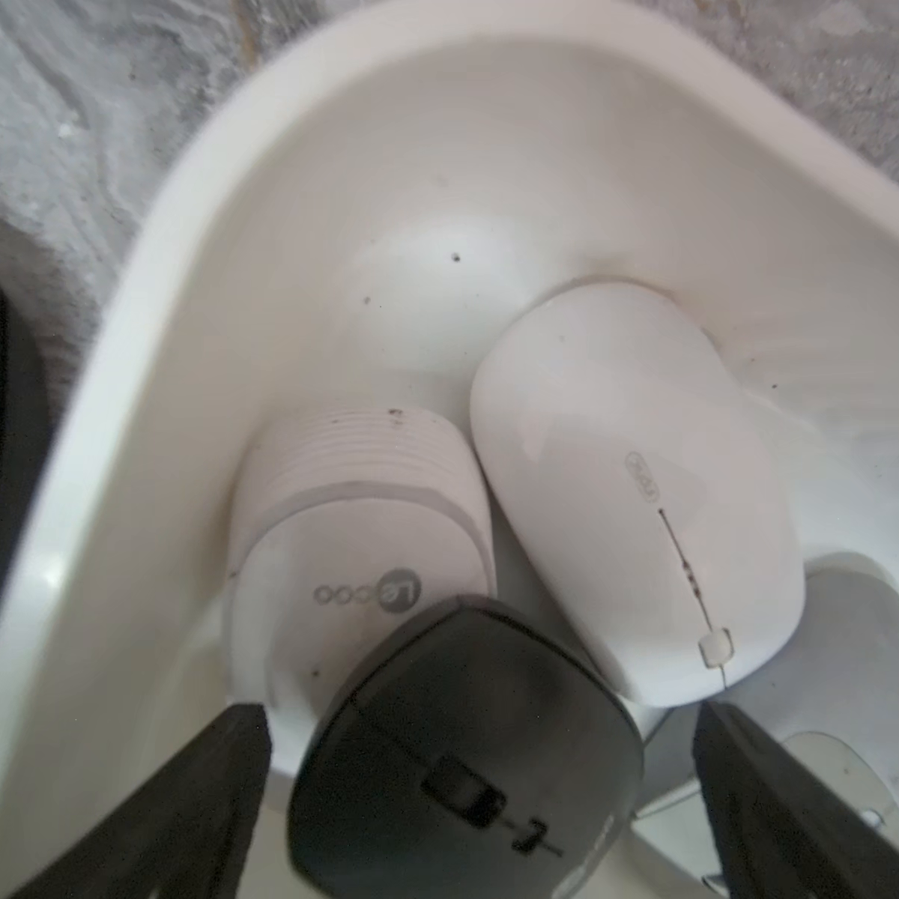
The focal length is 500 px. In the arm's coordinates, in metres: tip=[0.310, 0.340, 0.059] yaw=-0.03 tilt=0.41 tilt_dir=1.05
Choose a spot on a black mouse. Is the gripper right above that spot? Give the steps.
Black mouse: pixel (466, 740)
Spot straight below the gripper: (489, 729)
Error right in the image ~ -0.005 m
Error up in the image ~ 0.004 m
Image right, in the arm's axes = (cos(yaw), sin(yaw)) = (cos(-0.03), sin(-0.03)) = (1.000, -0.030)
Image up, in the arm's axes = (-sin(yaw), cos(yaw)) = (0.030, 1.000)
Move = error right * image right + error up * image up = -0.005 * (1.000, -0.030) + 0.004 * (0.030, 1.000) = (-0.005, 0.004) m
New position = tip + move = (0.310, 0.340) + (-0.005, 0.004) = (0.305, 0.344) m
Distance to move = sqrt((-0.005)**2 + 0.004**2) = 0.006 m
Lined up (within 0.02 m)? 0.006 < 0.02, so yes
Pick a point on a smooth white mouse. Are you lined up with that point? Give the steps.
Smooth white mouse: pixel (636, 482)
Spot straight below the gripper: (489, 729)
Error right in the image ~ 0.037 m
Error up in the image ~ 0.041 m
Image right, in the arm's axes = (cos(yaw), sin(yaw)) = (cos(-0.03), sin(-0.03)) = (1.000, -0.030)
Image up, in the arm's axes = (-sin(yaw), cos(yaw)) = (0.030, 1.000)
Move = error right * image right + error up * image up = 0.037 * (1.000, -0.030) + 0.041 * (0.030, 1.000) = (0.038, 0.040) m
New position = tip + move = (0.310, 0.340) + (0.038, 0.040) = (0.348, 0.380) m
Distance to move = sqrt(0.038**2 + 0.040**2) = 0.055 m
Lined up (within 0.02 m)? 0.055 >= 0.02, so no
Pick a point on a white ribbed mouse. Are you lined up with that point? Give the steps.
White ribbed mouse: pixel (356, 528)
Spot straight below the gripper: (489, 729)
Error right in the image ~ -0.024 m
Error up in the image ~ 0.035 m
Image right, in the arm's axes = (cos(yaw), sin(yaw)) = (cos(-0.03), sin(-0.03)) = (1.000, -0.030)
Image up, in the arm's axes = (-sin(yaw), cos(yaw)) = (0.030, 1.000)
Move = error right * image right + error up * image up = -0.024 * (1.000, -0.030) + 0.035 * (0.030, 1.000) = (-0.023, 0.036) m
New position = tip + move = (0.310, 0.340) + (-0.023, 0.036) = (0.287, 0.376) m
Distance to move = sqrt((-0.023)**2 + 0.036**2) = 0.043 m
Lined up (within 0.02 m)? 0.043 >= 0.02, so no
